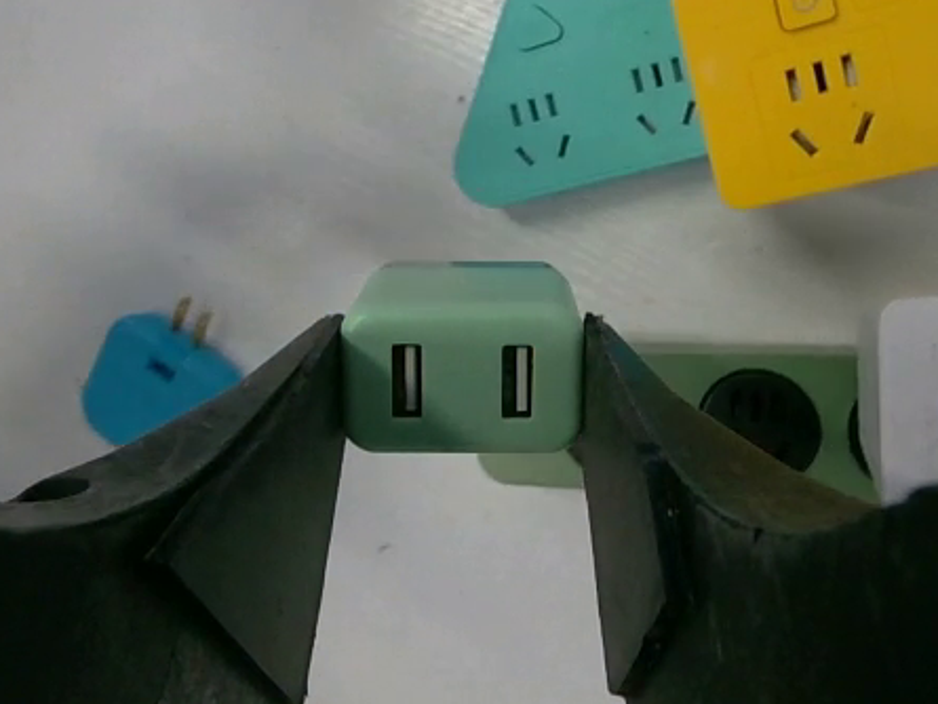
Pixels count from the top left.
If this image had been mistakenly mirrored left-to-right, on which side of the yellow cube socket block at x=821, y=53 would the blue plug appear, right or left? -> Right
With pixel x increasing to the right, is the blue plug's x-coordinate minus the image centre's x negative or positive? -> Negative
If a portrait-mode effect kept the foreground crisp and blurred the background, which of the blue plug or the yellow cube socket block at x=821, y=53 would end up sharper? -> The yellow cube socket block
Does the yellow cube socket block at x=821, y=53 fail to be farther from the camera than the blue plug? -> Yes
